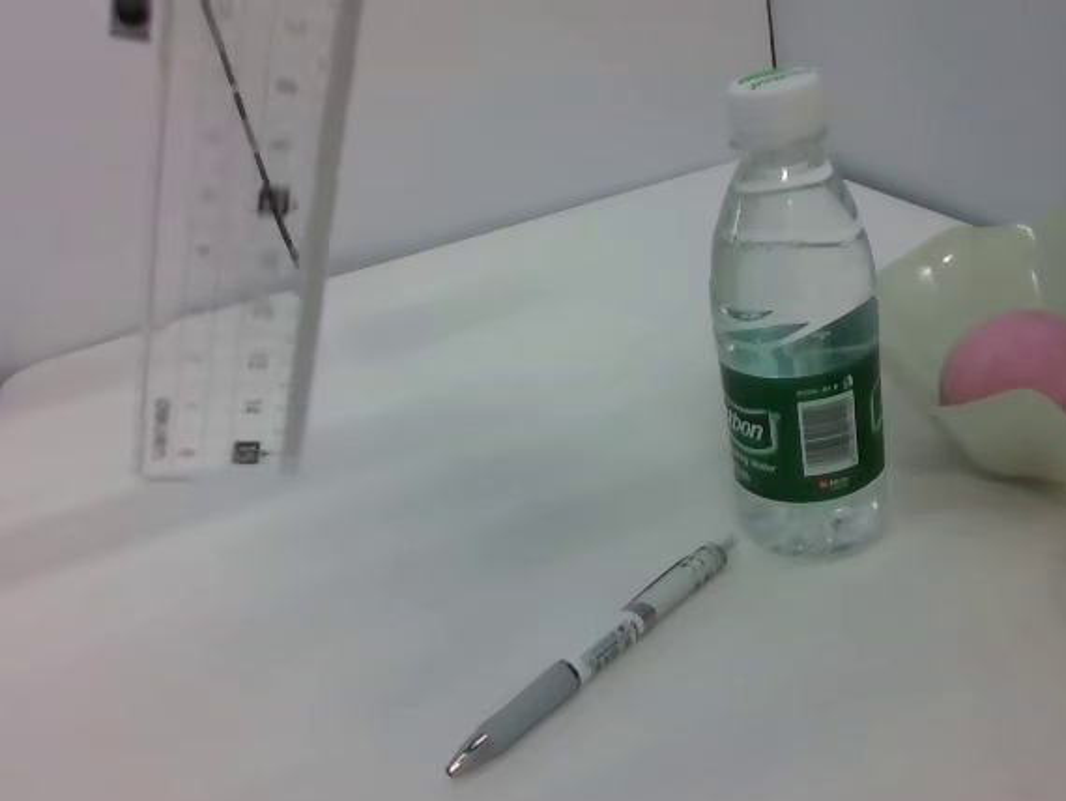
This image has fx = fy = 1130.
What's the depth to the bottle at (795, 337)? About 39.7 cm.
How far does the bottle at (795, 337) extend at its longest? About 18.1 cm.
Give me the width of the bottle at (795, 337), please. About 5.7 cm.
